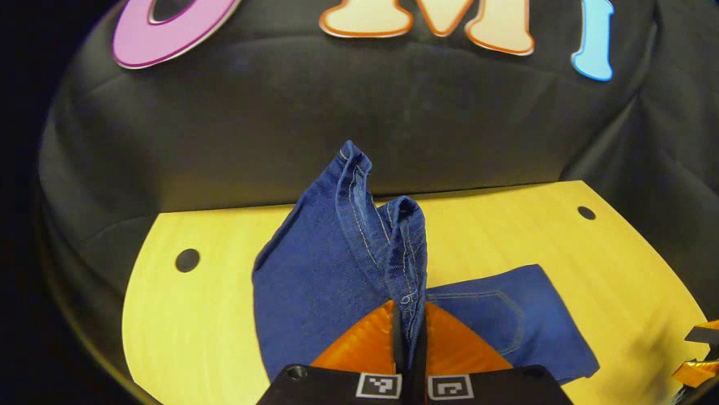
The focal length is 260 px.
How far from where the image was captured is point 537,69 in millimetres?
312

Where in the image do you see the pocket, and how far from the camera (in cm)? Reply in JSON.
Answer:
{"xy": [513, 317], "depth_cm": 26.0}

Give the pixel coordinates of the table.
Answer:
(197, 341)

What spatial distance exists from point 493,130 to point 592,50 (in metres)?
0.323

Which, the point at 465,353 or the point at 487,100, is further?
the point at 487,100

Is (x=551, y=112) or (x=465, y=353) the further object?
(x=551, y=112)

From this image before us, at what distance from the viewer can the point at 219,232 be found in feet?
1.392

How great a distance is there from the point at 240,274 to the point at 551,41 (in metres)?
0.674

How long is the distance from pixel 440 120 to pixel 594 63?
400 mm

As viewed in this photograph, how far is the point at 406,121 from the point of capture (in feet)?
1.212

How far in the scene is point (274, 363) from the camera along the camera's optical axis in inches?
9.21

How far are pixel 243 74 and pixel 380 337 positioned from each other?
35.8 cm

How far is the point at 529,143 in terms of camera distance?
43.2 cm

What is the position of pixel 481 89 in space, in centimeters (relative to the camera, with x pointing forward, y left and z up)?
(33.9, -18.3, 20.6)

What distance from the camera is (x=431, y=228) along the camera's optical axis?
427 millimetres

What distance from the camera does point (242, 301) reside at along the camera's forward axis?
1.038 feet

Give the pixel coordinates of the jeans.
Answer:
[335, 275]

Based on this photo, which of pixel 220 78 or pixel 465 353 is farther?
pixel 220 78

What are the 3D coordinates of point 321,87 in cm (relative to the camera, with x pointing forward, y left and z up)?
(31.6, 5.9, 17.2)

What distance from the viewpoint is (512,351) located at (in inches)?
8.71
